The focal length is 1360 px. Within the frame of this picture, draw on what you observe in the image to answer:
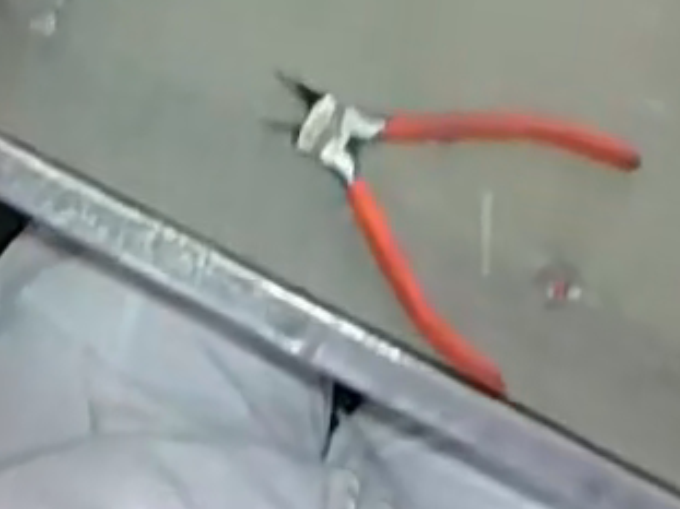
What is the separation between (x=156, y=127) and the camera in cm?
56.2

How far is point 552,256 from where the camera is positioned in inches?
22.50

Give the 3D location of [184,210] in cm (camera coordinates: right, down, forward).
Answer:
(-6.4, -1.8, 56.1)

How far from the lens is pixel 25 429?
64.8 cm

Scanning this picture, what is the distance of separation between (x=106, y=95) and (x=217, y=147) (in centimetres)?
5.1

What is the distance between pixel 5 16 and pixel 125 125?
0.067m

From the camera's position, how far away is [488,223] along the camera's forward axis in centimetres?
56.8

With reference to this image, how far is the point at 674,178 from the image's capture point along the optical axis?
56.9 centimetres

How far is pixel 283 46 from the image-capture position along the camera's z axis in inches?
22.15

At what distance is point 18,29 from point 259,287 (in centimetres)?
14.5

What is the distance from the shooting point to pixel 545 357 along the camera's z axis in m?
0.571

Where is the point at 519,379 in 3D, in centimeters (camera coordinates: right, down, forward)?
(7.5, 5.2, 57.0)

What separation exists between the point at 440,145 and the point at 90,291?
0.202 m

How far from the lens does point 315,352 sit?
21.97 inches

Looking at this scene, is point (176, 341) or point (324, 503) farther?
point (176, 341)

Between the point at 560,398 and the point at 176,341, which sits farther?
the point at 176,341

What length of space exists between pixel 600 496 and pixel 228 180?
0.201 m

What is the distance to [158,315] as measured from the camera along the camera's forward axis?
667 millimetres

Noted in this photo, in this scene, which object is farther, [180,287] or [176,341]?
[176,341]

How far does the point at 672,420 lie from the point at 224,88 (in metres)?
0.233

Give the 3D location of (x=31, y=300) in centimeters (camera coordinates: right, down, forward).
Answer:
(-15.2, 2.2, 66.7)
